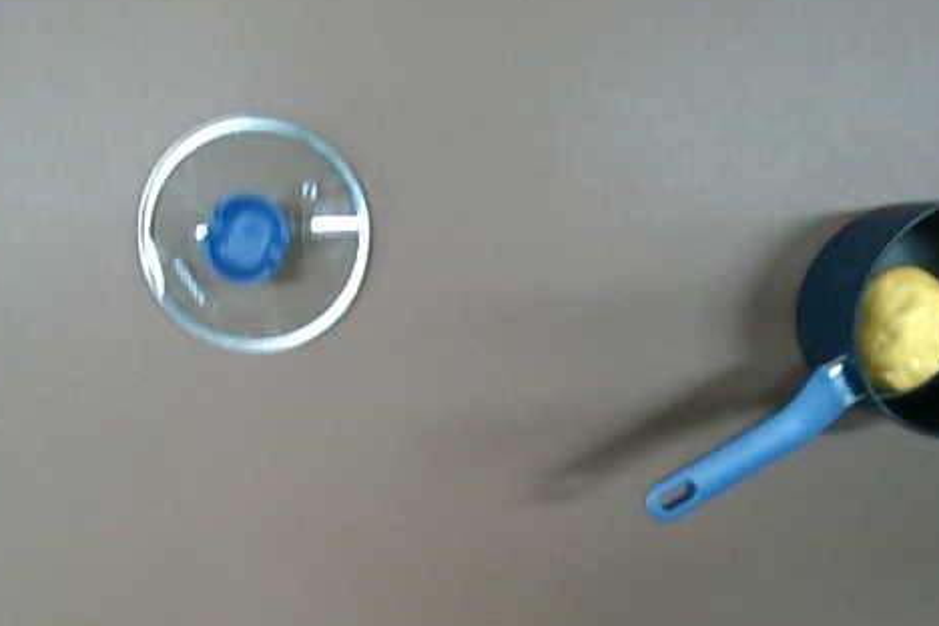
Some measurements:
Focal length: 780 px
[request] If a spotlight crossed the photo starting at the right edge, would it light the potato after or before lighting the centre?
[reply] before
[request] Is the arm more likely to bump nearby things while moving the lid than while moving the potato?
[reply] yes
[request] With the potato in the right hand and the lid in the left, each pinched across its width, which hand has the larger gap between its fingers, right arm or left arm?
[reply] left arm
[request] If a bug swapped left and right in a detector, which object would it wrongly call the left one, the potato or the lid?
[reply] the potato
